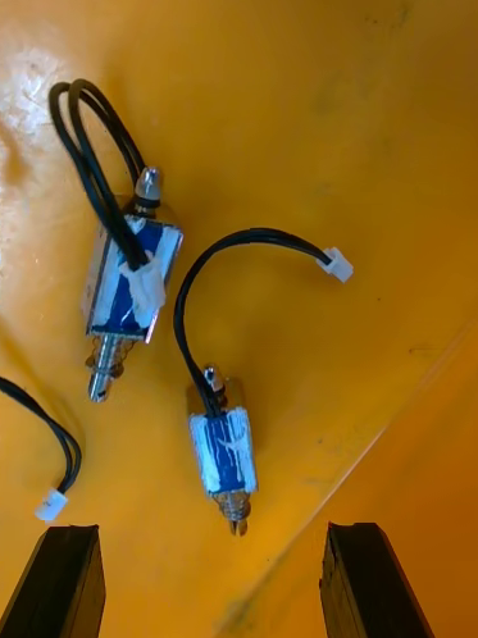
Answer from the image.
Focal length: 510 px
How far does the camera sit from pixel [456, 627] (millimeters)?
115

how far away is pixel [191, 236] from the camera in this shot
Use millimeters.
120

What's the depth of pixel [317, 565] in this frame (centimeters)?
16.1

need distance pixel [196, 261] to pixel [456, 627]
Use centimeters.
10.2

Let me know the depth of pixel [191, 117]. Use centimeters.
10.8

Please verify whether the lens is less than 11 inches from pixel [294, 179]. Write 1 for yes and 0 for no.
1

